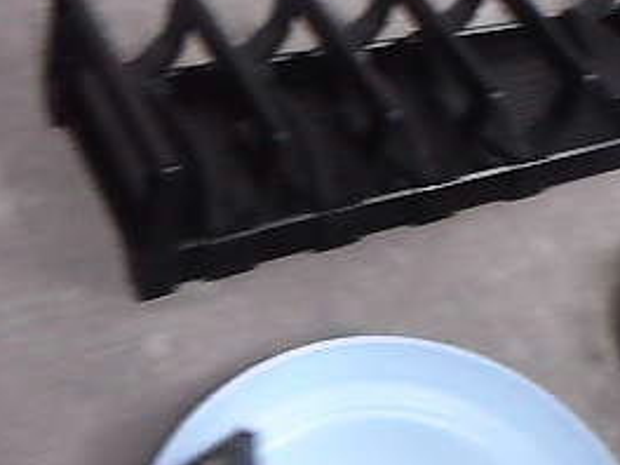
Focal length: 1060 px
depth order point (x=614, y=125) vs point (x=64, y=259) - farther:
point (x=614, y=125)
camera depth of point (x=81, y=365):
44.4 centimeters
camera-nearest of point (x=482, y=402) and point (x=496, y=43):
point (x=482, y=402)
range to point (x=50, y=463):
41.3 centimeters
